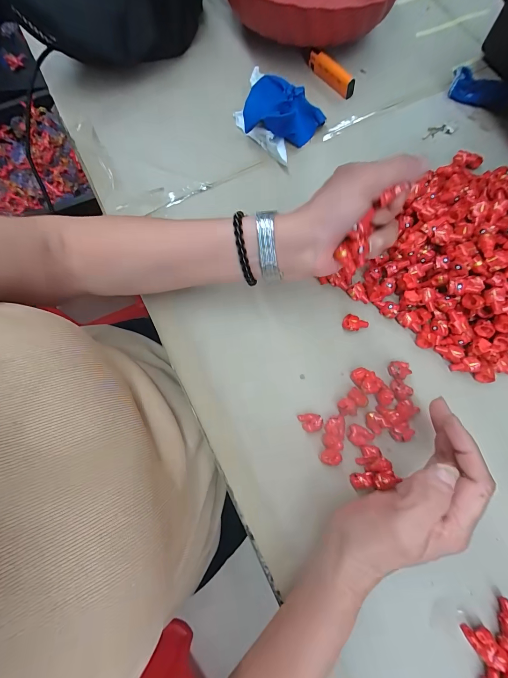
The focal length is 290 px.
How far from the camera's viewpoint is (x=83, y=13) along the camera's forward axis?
13.24 inches

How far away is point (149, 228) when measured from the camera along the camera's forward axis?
0.874ft

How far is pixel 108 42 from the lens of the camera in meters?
0.36

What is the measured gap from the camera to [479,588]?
0.855ft

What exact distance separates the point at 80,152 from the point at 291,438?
0.44 metres

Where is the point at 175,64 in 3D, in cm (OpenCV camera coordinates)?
(-11.5, -40.1, 43.1)

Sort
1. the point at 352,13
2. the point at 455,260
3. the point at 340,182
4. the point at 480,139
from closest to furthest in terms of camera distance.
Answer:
the point at 340,182
the point at 455,260
the point at 352,13
the point at 480,139

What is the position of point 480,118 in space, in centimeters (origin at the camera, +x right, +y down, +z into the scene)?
(30.1, -29.4, 39.1)

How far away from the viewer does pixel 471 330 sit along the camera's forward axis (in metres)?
0.30

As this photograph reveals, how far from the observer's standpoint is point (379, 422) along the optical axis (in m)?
0.28

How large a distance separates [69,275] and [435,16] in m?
0.65

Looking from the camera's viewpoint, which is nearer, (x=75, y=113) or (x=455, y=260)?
(x=455, y=260)

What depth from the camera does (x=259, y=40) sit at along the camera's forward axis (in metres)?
0.40

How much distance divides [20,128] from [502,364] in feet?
3.09

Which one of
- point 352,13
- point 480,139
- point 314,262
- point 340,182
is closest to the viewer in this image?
point 340,182

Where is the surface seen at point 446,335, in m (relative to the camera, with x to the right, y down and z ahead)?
(0.199, -0.004, 0.304)

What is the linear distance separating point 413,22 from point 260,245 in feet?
1.62

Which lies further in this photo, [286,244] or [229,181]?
[229,181]

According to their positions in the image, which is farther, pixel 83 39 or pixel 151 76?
pixel 151 76

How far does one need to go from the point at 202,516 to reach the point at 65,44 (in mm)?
587

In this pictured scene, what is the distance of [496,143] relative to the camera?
15.22 inches

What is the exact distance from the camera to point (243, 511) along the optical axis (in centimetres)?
28.9

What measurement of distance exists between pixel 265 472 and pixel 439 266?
0.27 meters
